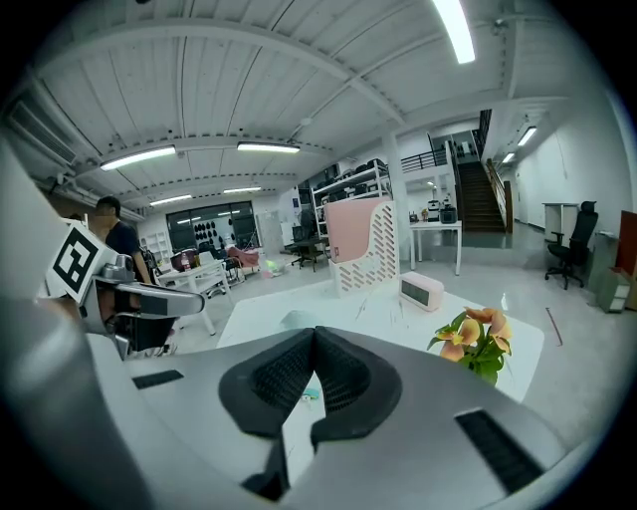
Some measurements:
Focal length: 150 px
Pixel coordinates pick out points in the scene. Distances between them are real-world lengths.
The distance of the spot at pixel (x=427, y=238) from the spot at pixel (x=388, y=175) is about 1.54 m.
The spot at pixel (x=212, y=278) has a depth from the camera of 1.73 m.
The estimated depth of the spot at pixel (x=257, y=293) from the camera is 2.51 m.
Along the optical axis, the spot at pixel (x=388, y=175) lies beyond the spot at pixel (x=384, y=332) by 2.43 m.
Of the spot at pixel (x=427, y=238) and the spot at pixel (x=282, y=204), the shallower in depth is the spot at pixel (x=427, y=238).
